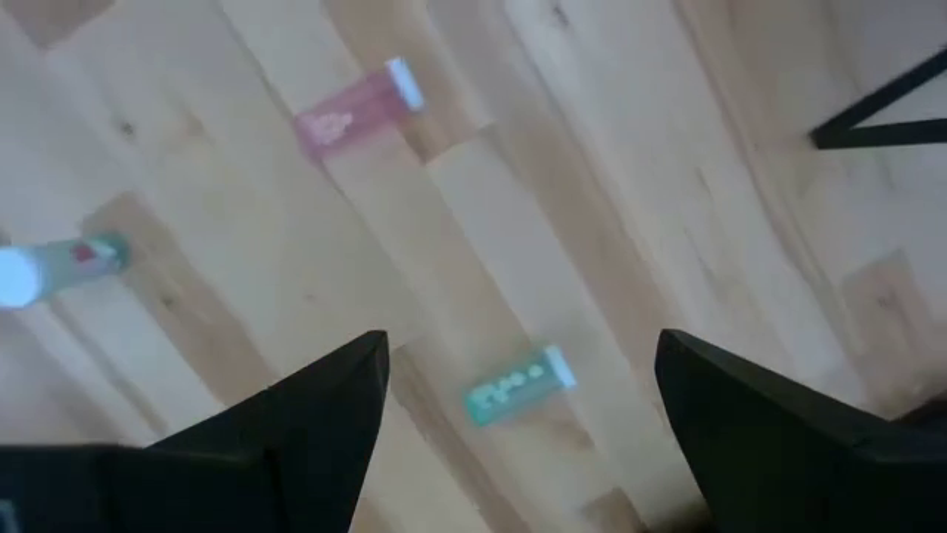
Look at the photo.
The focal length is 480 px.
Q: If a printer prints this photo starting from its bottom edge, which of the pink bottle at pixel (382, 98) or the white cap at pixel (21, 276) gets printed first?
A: the white cap
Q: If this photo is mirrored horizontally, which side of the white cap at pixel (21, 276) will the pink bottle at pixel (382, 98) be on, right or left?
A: left
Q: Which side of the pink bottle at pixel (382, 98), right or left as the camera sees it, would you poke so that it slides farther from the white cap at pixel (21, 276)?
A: left
